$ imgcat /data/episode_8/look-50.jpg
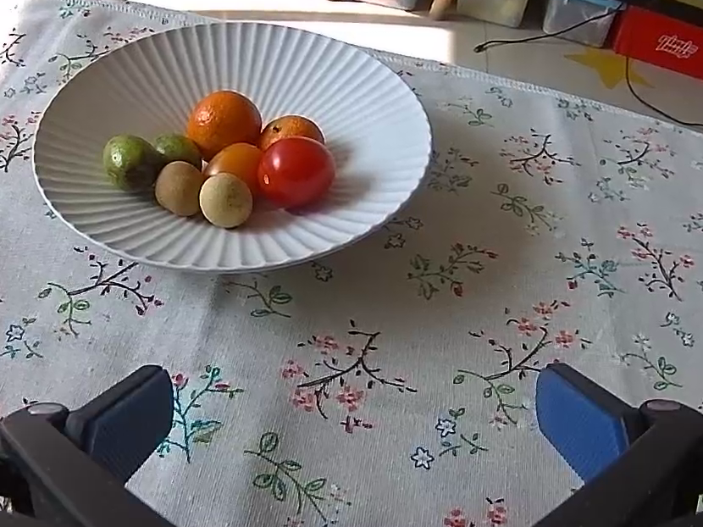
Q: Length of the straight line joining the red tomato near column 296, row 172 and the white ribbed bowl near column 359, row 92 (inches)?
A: 3.8 in.
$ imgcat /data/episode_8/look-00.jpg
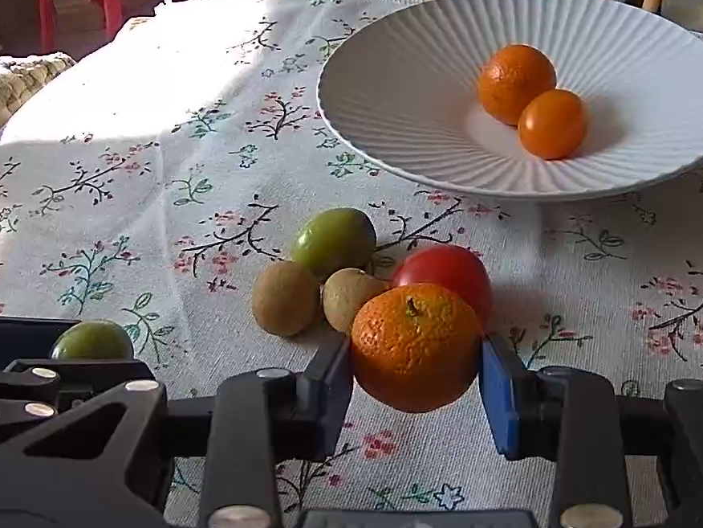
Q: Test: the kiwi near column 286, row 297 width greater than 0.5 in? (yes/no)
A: Yes.
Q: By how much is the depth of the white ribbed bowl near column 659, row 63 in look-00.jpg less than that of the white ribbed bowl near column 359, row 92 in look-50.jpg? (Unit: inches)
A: 2.4 in.
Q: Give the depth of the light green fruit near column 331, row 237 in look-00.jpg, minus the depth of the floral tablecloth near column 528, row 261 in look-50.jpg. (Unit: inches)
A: -4.1 in.
